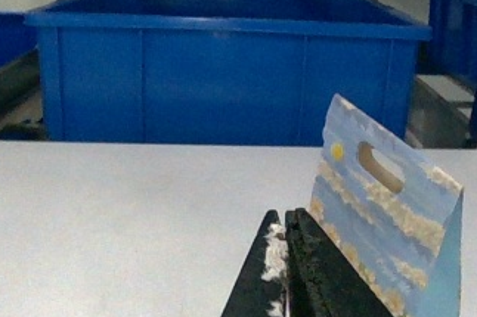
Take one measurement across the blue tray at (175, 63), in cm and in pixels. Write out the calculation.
Real span: about 44.4 cm
Opposite edges: (42, 63), (414, 63)
Span in the image = 414 - 42 = 372 px
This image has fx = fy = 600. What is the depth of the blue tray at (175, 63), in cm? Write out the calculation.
Depth = focal length * real span / span in the image = 600 * 44.4 / 372 = 71.6 cm
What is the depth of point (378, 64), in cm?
70.2
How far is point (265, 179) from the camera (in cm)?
60.6
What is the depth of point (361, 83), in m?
0.71
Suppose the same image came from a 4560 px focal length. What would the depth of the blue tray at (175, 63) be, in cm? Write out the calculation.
Depth = focal length * real span / span in the image = 4560 * 44.4 / 372 = 544.3 cm
